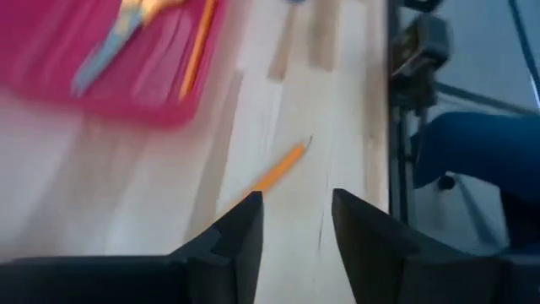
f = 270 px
distance left right from fingers to the orange pencil at pixel (278, 169), in cm?
Answer: Around 0.6 centimetres left.
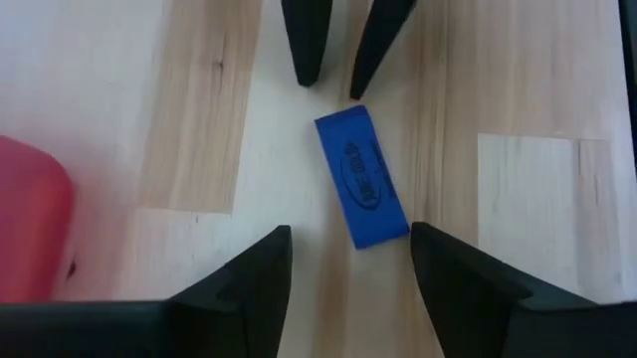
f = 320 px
distance left right from fingers to the small blue eraser at pixel (362, 178), in cm?
Answer: Around 0.4 centimetres right.
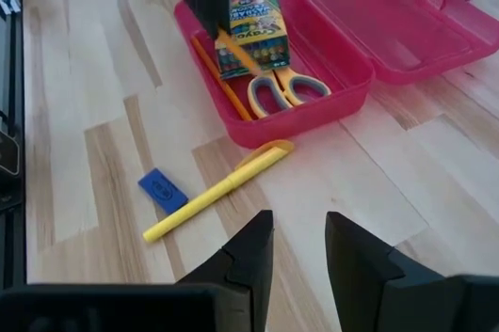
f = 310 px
distance left right from fingers to the crayon box at pixel (255, 34), in cm?
Answer: Around 2.3 centimetres left.
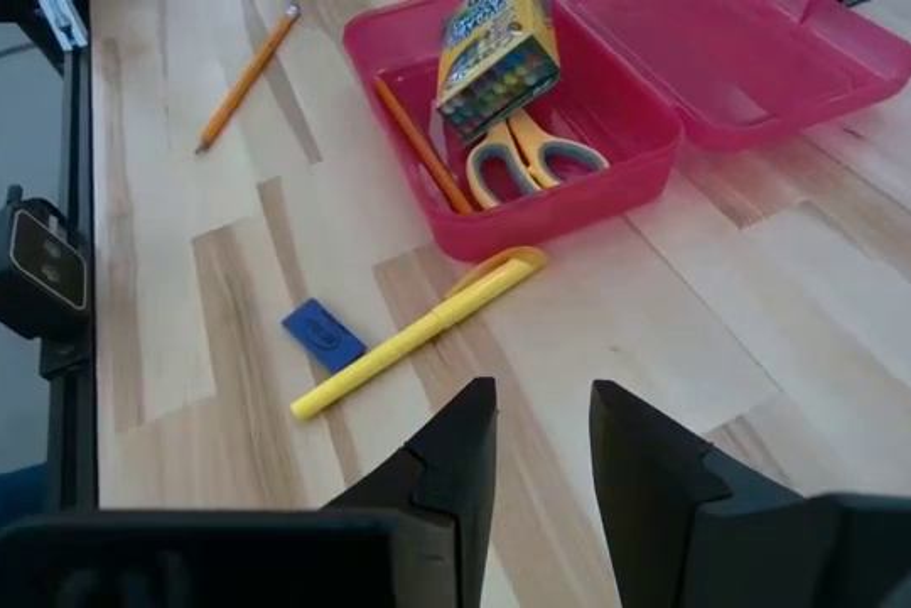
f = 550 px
distance left right from fingers to the orange pencil at pixel (420, 142), in cm?
Answer: Around 5.1 centimetres left.
